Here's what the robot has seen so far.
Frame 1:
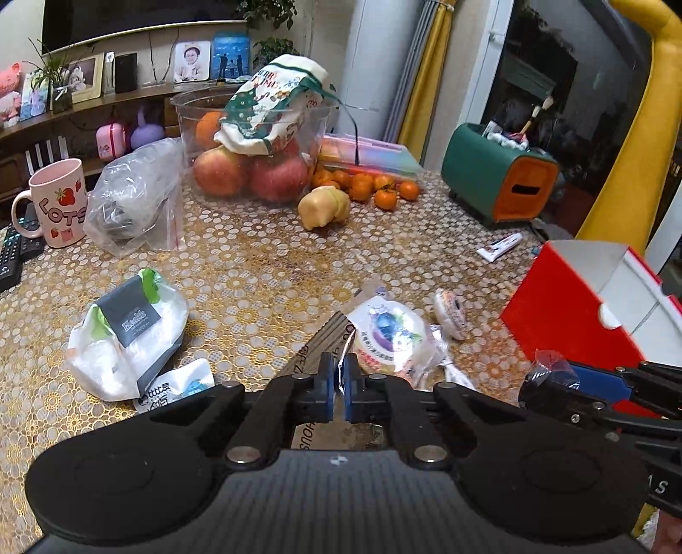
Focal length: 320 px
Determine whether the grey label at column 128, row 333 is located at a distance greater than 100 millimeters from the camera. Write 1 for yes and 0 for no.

1

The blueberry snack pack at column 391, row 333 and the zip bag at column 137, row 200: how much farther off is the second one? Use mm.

Approximately 46 millimeters.

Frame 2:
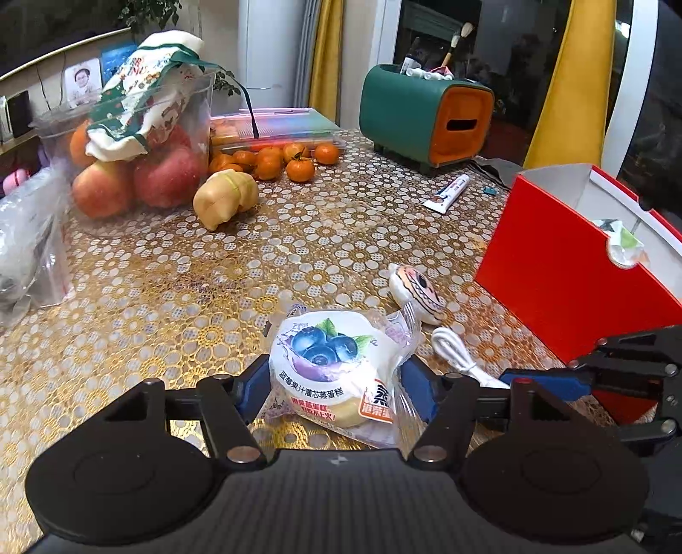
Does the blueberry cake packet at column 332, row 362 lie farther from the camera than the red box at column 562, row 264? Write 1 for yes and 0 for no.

0

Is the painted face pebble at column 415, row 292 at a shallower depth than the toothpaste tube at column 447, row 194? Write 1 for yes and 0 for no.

1

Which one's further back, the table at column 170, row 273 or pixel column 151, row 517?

The table at column 170, row 273.

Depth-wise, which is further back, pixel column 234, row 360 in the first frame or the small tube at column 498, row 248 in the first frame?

The small tube at column 498, row 248 in the first frame.

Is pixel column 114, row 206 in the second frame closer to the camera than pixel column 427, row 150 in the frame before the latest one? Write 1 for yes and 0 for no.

1

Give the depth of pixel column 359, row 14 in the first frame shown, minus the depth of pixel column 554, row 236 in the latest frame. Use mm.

974 millimeters.

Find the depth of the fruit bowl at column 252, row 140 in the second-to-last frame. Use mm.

Approximately 353 millimeters.

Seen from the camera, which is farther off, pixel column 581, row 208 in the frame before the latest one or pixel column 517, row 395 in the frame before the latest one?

Pixel column 581, row 208 in the frame before the latest one.

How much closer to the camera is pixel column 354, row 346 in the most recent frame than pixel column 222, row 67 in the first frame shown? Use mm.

1197 millimeters.

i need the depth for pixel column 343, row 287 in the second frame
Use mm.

Approximately 256 millimeters.

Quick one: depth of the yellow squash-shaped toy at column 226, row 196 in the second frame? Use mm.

Approximately 276 millimeters.

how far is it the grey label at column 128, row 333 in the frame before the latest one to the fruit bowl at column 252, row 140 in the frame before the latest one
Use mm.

Approximately 265 millimeters.

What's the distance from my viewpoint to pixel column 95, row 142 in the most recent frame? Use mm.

Approximately 227 millimeters.

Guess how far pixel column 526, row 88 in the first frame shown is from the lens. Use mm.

Approximately 1418 millimeters.

